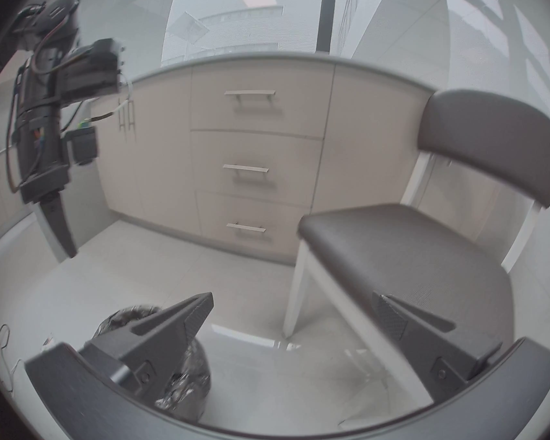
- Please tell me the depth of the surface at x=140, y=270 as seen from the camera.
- ~65.1 cm.
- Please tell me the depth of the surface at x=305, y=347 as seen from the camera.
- ~46.3 cm.
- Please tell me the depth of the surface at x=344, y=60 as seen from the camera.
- ~30.5 cm.
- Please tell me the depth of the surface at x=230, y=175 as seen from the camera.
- ~56.2 cm.
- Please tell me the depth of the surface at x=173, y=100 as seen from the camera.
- ~45.8 cm.
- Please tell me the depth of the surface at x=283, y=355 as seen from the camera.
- ~43.9 cm.
